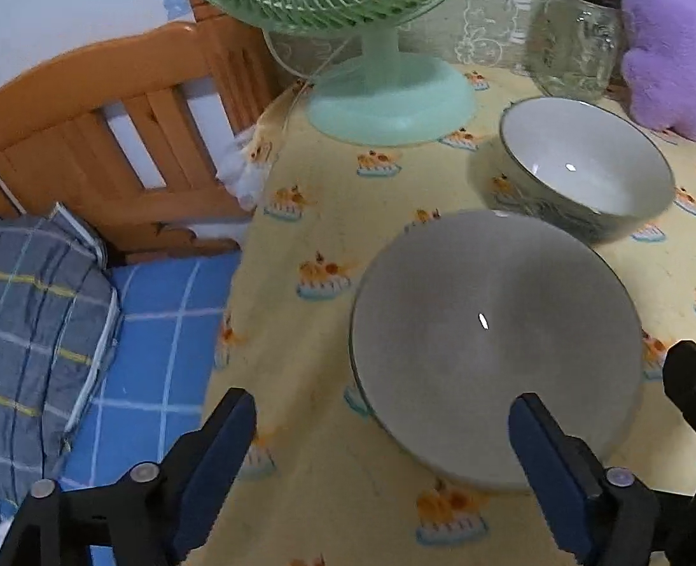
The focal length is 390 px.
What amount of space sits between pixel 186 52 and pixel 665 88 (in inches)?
21.85

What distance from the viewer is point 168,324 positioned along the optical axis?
60.2 centimetres

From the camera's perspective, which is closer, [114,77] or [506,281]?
[506,281]

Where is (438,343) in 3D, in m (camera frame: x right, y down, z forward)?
(0.043, 0.029, 0.180)

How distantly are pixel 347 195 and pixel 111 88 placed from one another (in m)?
0.427

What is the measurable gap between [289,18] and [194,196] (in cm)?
46.0

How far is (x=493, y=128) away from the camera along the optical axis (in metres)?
0.328

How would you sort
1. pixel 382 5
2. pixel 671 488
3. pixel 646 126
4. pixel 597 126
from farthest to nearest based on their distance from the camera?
pixel 646 126 → pixel 597 126 → pixel 382 5 → pixel 671 488

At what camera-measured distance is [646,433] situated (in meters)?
0.168

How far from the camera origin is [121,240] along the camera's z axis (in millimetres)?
739

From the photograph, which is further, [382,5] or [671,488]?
[382,5]

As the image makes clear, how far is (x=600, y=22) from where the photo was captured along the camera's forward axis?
0.257 metres

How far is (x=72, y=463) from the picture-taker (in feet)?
1.644

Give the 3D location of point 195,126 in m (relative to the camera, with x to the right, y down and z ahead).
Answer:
(-0.232, -0.233, 0.524)

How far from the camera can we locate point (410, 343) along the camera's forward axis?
0.170 meters

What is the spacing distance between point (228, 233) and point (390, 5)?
57.6 centimetres

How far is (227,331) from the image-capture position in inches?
9.59

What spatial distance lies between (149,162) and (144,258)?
9.90 inches

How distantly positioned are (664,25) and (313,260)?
0.433 metres

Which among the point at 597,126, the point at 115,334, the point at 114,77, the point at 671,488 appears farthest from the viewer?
the point at 115,334

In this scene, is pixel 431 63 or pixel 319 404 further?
pixel 431 63

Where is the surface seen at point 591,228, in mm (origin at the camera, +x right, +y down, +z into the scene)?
(139, -32, 192)

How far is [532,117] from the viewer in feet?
0.788
